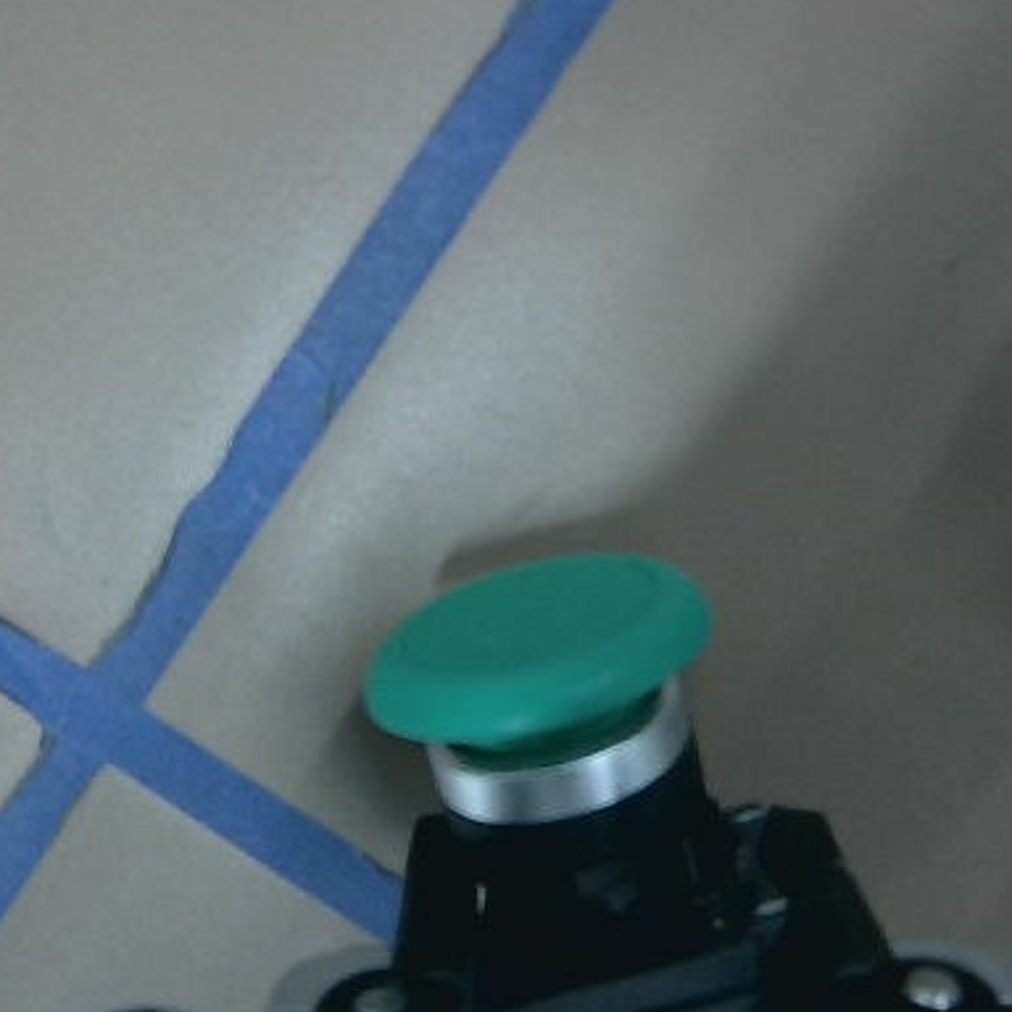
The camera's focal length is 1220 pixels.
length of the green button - 1.6 in
